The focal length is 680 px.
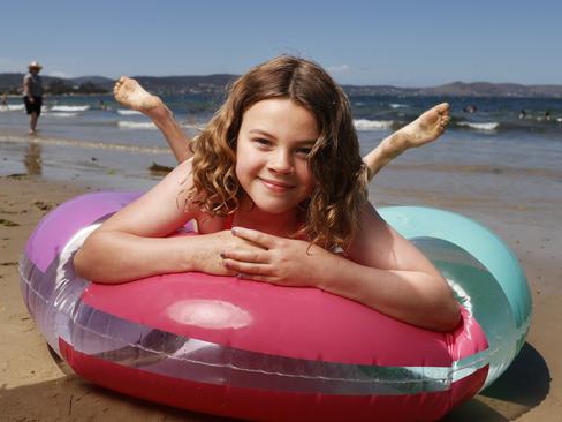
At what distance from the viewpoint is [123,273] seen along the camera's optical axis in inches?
99.0

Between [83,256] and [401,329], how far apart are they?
49.2 inches

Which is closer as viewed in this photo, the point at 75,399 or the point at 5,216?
the point at 75,399

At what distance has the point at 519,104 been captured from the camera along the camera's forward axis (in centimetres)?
6121

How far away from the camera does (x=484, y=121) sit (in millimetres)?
26627

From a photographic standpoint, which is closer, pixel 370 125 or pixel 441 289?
pixel 441 289

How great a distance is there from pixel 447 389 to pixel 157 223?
125 cm

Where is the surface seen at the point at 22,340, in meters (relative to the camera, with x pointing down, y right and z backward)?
(0.63, -1.25, -3.23)

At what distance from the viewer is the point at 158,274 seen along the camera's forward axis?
2483mm

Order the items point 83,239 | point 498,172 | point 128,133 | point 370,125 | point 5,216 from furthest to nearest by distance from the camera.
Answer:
point 370,125, point 128,133, point 498,172, point 5,216, point 83,239

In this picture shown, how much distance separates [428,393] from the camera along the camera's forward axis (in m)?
2.44

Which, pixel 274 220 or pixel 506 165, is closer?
pixel 274 220

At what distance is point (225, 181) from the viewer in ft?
8.28

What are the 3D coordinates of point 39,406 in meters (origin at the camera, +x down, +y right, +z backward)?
(0.75, -0.93, -2.59)

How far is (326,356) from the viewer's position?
89.9 inches

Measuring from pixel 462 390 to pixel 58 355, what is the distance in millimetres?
1792

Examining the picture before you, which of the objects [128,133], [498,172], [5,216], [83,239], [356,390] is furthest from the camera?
[128,133]

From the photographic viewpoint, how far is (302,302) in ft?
7.67

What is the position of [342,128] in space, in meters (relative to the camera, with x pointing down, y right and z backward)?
(-0.30, 0.22, -2.47)

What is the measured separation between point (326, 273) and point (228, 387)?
518mm

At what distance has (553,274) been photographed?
15.5 feet

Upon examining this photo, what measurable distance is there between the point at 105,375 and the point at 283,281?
79 cm

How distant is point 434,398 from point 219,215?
1.04 m
